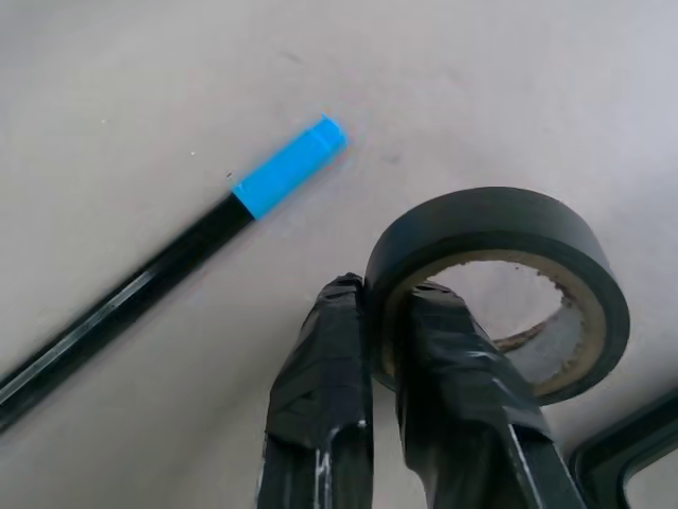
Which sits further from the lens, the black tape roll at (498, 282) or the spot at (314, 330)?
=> I'd go with the black tape roll at (498, 282).
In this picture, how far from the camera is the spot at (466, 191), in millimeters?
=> About 80mm.
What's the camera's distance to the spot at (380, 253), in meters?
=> The spot at (380, 253) sits about 0.089m away.
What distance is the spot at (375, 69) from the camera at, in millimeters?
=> Roughly 127mm.
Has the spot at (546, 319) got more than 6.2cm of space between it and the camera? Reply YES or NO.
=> YES
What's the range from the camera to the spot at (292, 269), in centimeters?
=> It's roughly 11.2cm from the lens.
